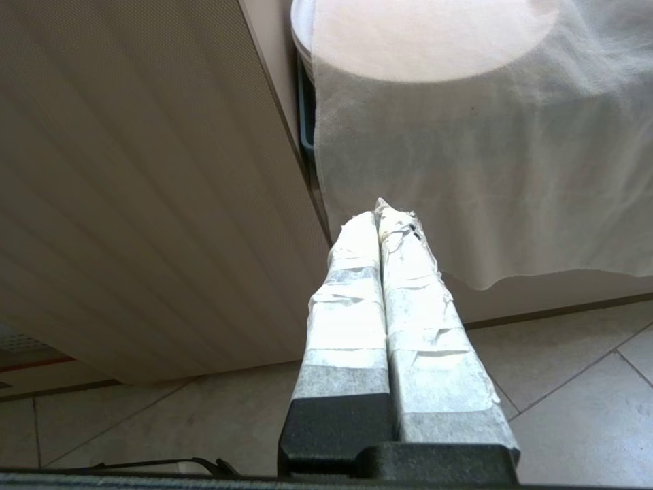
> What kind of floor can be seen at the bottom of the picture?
A tiled floor
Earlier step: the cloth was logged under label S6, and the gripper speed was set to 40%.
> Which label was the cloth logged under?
The cloth was logged under label S6.
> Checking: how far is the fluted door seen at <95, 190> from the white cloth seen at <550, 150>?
Approximately 380 millimetres.
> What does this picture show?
A gripper with two fingers wrapped in pale tape points toward a hanging white cloth, beside a ribbed beige panel and above a tiled floor.
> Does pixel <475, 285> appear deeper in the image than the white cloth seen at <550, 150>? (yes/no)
Yes.
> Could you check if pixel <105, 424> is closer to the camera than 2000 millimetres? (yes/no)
Yes.
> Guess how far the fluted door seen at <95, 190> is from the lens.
Approximately 354 millimetres.
